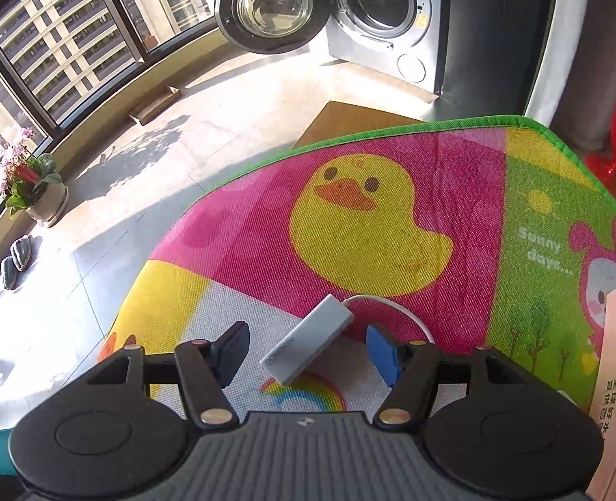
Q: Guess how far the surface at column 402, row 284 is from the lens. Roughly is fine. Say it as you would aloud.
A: Eight inches.
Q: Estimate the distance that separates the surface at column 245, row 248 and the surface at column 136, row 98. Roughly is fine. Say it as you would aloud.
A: Sixty-nine inches.
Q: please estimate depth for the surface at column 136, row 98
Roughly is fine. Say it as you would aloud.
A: Fifty-five inches.
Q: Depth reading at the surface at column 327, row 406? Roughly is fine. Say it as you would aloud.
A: Six inches.
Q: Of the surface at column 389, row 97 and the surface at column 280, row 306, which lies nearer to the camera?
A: The surface at column 280, row 306.
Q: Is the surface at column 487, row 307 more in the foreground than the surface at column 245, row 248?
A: Yes.
